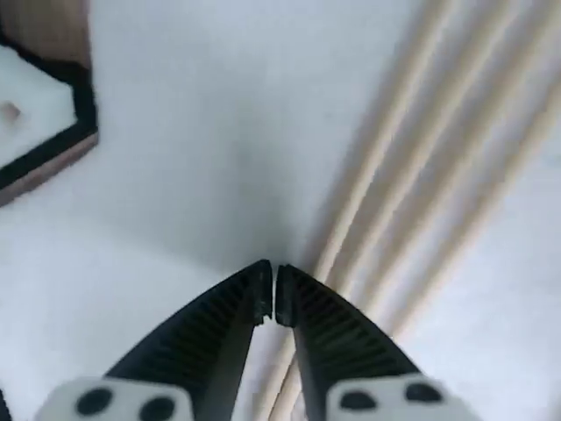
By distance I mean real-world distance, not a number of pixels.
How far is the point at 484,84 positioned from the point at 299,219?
0.06m

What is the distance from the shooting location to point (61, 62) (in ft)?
0.33

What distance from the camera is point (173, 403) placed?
7.3 cm

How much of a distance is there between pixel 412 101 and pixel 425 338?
3.20 inches

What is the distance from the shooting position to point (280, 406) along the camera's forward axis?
15.2 centimetres

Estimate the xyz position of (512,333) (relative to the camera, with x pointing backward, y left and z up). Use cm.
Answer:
(-13.5, -7.6, -4.2)

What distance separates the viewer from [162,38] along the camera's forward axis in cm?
9.7

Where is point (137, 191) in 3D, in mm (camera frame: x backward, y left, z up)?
(-116, 44, 6)

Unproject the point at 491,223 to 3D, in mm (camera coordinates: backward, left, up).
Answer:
(-117, -60, -4)

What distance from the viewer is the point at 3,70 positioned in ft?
0.30

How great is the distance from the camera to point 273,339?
138 millimetres

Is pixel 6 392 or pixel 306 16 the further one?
pixel 6 392

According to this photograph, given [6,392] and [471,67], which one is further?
[6,392]

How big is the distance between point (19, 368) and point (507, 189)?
0.18 meters

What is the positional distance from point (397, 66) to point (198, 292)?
0.09 meters

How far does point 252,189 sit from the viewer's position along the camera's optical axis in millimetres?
114

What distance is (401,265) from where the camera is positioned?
0.12 m

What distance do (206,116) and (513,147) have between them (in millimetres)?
83

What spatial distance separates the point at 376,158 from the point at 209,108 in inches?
1.87

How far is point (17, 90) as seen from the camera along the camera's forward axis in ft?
0.31
